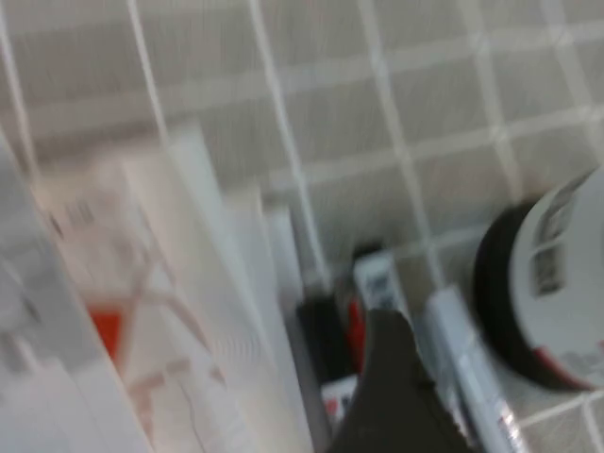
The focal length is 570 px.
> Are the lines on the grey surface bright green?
No, the lines on the grey surface are white.
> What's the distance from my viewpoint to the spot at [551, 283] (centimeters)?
19.6 cm
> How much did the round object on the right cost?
Can't tell from the photo.
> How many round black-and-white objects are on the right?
One.
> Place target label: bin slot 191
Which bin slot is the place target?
The place target is bin slot 191.
